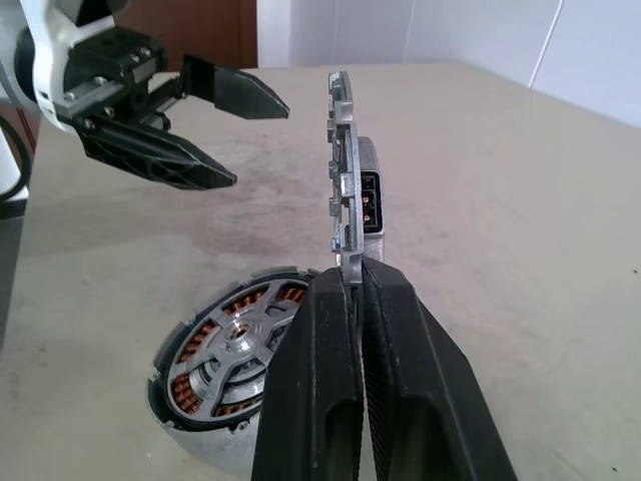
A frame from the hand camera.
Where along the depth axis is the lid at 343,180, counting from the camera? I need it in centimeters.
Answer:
Roughly 9.8 cm from the viewpoint.
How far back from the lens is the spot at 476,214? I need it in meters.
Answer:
It's roughly 0.316 m from the lens.
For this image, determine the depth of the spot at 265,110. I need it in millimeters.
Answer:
Estimated at 240 mm.
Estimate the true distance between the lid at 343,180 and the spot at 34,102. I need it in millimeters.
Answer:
Close to 194 mm.
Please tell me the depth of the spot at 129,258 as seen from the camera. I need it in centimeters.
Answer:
It's 25.4 cm away.
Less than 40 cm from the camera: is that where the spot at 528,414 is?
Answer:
yes
